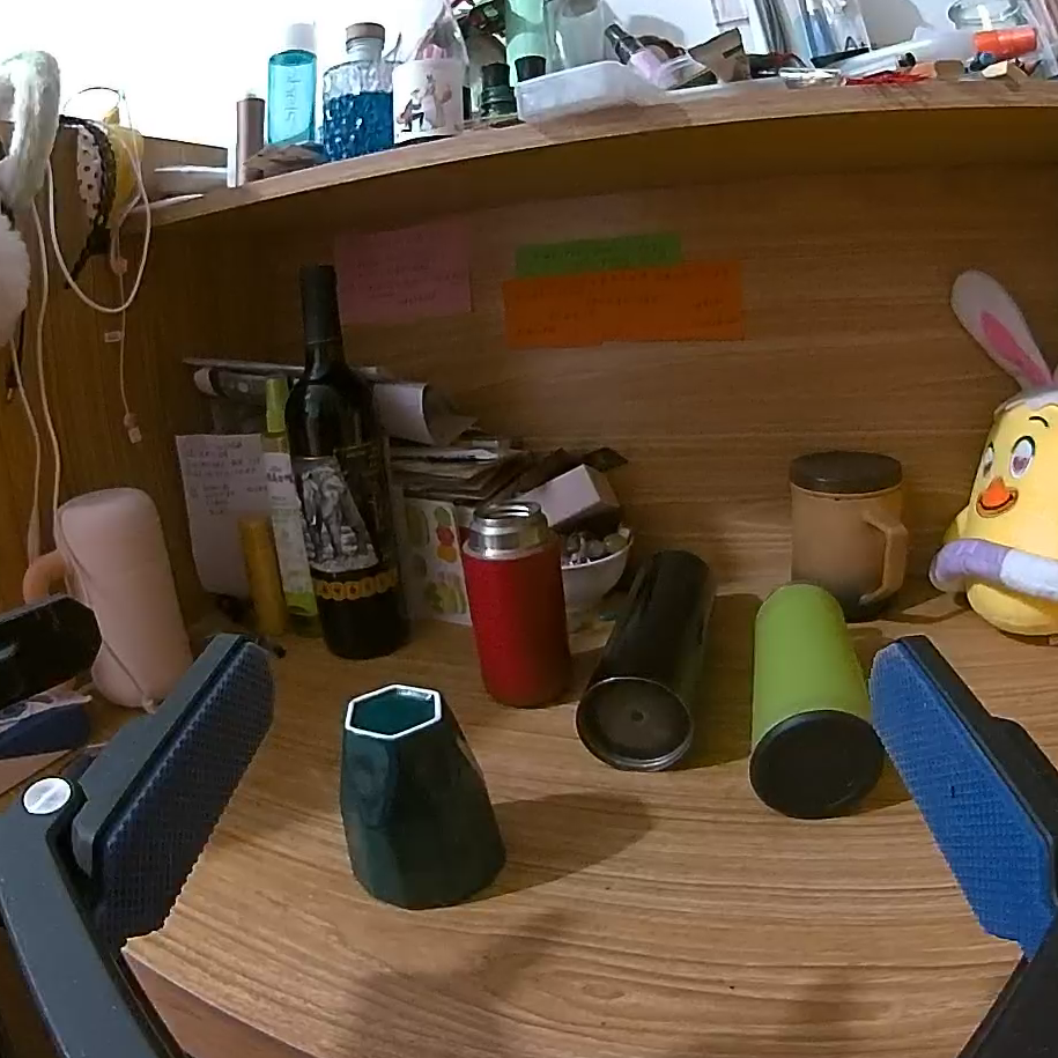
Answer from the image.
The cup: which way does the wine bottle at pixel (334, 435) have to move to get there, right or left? right
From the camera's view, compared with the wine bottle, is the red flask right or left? right
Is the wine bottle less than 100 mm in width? yes
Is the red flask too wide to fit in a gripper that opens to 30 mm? yes
